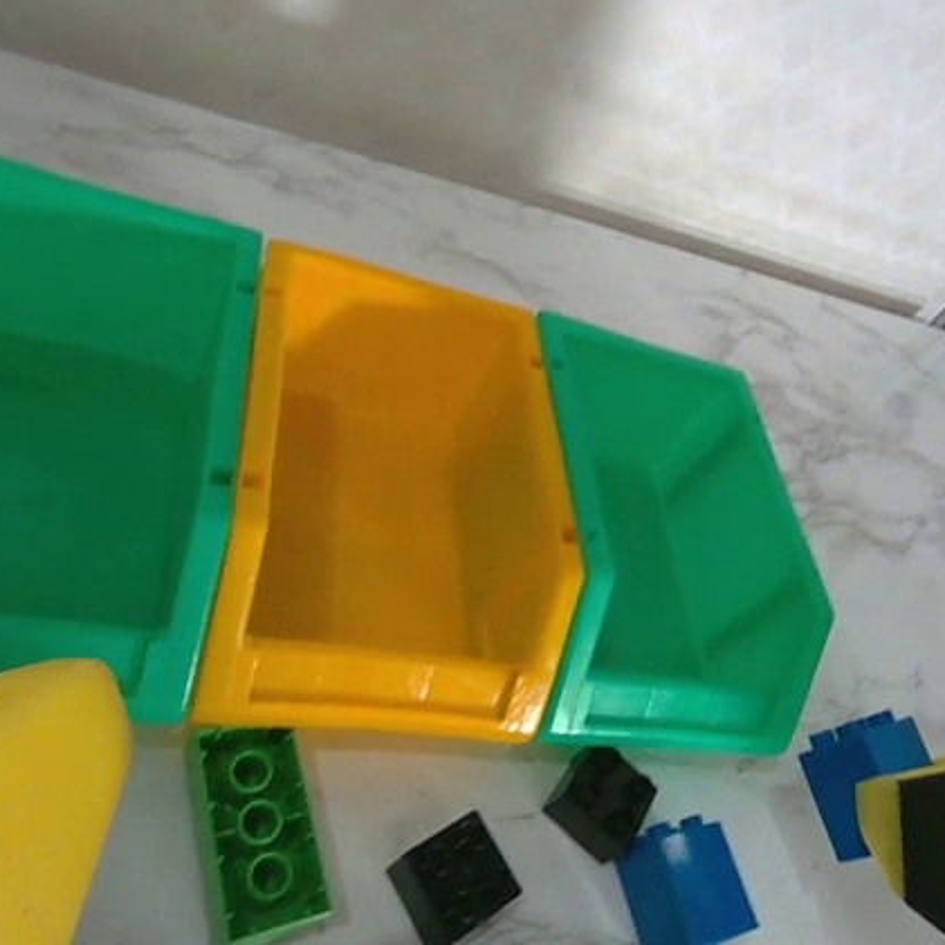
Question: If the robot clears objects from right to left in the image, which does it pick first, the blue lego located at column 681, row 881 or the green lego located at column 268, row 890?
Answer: the blue lego

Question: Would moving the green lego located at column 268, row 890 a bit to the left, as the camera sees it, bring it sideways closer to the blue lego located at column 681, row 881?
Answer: no

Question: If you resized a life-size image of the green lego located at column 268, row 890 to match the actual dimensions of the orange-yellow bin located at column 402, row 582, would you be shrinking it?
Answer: no

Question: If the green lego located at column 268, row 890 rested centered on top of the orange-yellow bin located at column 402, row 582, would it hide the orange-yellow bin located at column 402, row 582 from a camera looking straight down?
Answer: no

